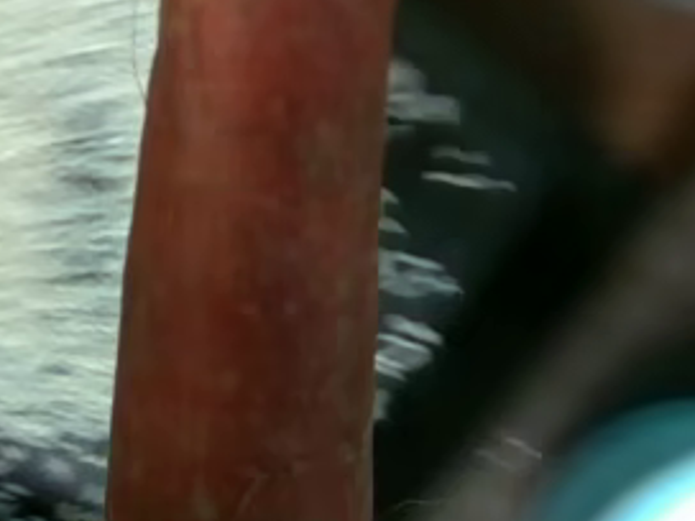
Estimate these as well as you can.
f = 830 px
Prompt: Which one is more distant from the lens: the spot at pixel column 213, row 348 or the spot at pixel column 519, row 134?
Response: the spot at pixel column 519, row 134

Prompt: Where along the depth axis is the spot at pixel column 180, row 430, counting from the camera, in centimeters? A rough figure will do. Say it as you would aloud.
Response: seven centimetres

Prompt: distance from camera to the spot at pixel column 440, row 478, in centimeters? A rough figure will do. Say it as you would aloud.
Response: twenty-five centimetres

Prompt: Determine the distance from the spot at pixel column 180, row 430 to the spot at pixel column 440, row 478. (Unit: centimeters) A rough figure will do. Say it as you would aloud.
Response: nineteen centimetres

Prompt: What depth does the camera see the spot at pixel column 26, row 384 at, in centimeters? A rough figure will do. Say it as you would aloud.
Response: twenty-one centimetres

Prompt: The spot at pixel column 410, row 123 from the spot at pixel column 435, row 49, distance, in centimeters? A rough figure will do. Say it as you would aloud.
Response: two centimetres

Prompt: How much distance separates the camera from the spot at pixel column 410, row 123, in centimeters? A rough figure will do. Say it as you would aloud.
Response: twenty-two centimetres

